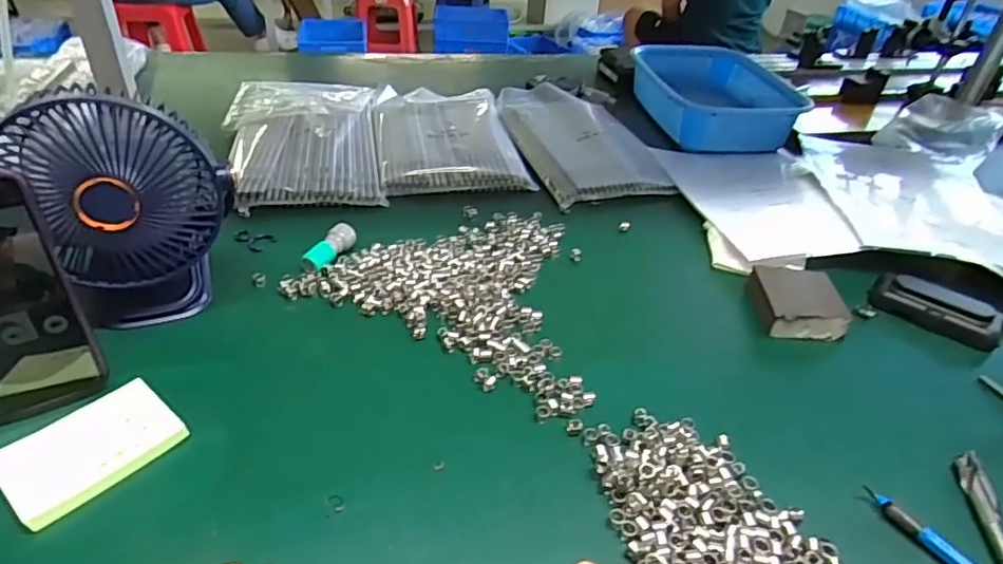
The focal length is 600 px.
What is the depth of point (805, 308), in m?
0.537
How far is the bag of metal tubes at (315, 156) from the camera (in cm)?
77.2
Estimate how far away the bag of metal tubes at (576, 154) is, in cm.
84.3
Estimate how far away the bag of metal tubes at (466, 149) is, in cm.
83.3
